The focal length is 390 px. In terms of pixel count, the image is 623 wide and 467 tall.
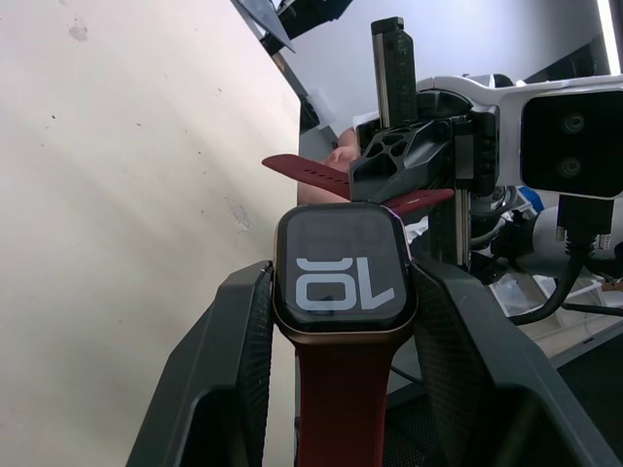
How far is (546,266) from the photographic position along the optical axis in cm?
29.9

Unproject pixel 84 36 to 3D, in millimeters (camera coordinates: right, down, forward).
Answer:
(-123, -109, 210)

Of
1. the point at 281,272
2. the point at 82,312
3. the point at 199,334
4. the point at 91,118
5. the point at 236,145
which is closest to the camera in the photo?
the point at 199,334

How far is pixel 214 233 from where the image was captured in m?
0.22

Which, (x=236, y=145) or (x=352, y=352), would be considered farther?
(x=236, y=145)

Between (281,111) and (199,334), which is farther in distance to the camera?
(281,111)

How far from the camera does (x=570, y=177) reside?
0.15m

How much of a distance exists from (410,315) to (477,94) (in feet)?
0.39

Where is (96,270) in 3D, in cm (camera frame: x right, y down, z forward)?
(-8.2, 1.4, 14.9)

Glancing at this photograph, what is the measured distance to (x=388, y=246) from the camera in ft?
0.31

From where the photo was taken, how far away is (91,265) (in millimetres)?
148

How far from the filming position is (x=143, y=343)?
15.0 centimetres

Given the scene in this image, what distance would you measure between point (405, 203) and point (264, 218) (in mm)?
174

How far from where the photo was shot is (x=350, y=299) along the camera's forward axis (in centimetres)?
8.8

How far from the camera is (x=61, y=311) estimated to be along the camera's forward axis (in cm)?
13.1

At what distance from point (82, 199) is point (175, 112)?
11.1 cm

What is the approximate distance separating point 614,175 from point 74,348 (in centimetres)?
20.0

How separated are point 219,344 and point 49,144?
5.58 inches

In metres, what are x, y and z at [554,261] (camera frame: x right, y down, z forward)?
(0.190, 0.021, 0.292)

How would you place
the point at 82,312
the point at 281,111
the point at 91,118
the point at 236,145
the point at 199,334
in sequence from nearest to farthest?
the point at 199,334, the point at 82,312, the point at 91,118, the point at 236,145, the point at 281,111

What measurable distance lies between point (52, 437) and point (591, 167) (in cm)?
20.1

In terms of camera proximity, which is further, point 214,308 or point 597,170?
point 597,170

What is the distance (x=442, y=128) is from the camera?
152mm
